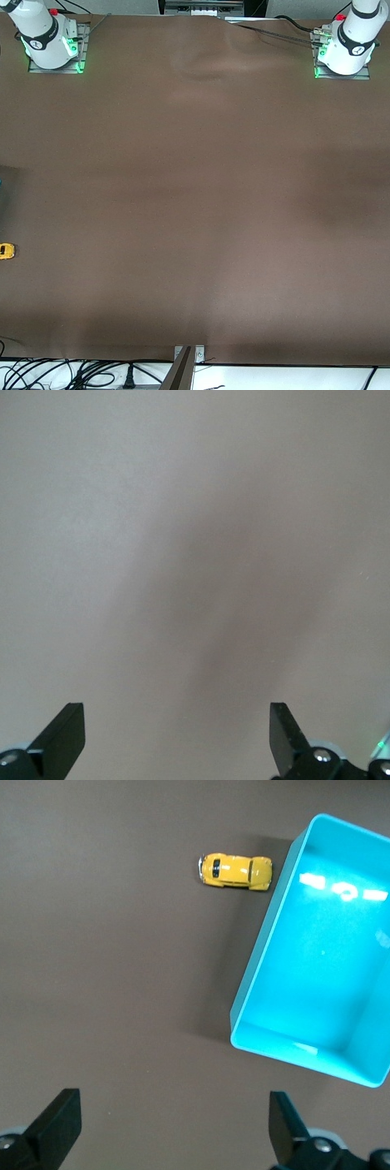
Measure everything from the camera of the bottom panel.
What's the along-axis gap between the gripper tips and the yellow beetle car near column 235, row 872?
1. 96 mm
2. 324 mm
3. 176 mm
2.
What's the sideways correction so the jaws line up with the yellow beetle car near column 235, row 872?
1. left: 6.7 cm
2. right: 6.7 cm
2.
